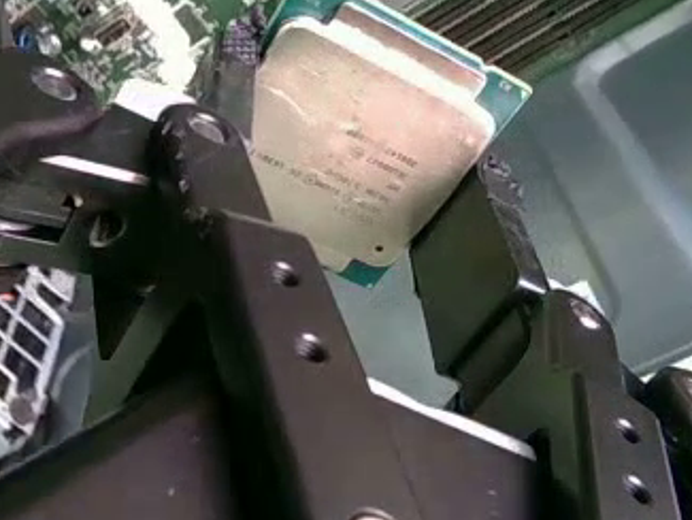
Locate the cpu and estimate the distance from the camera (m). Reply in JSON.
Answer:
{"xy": [373, 137], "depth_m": 0.149}

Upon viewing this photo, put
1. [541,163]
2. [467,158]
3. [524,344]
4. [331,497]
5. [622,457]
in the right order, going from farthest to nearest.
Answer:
1. [541,163]
2. [467,158]
3. [524,344]
4. [622,457]
5. [331,497]

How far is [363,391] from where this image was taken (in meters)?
0.081

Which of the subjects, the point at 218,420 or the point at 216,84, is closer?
the point at 218,420

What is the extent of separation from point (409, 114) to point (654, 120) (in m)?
0.151

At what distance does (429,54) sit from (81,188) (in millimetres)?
69

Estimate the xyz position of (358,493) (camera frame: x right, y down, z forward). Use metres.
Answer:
(0.001, 0.018, 0.069)

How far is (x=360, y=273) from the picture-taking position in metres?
0.169

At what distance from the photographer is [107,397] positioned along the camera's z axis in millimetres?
104

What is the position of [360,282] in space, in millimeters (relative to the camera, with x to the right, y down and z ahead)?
(3, 4, 171)

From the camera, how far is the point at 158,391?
0.261ft

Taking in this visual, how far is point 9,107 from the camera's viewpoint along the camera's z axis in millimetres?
95

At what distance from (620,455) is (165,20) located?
0.189 metres

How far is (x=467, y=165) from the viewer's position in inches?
6.03

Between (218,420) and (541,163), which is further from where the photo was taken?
(541,163)

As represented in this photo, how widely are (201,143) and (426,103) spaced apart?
50mm

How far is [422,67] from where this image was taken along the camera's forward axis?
0.482ft

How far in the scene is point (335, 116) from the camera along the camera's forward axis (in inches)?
5.72
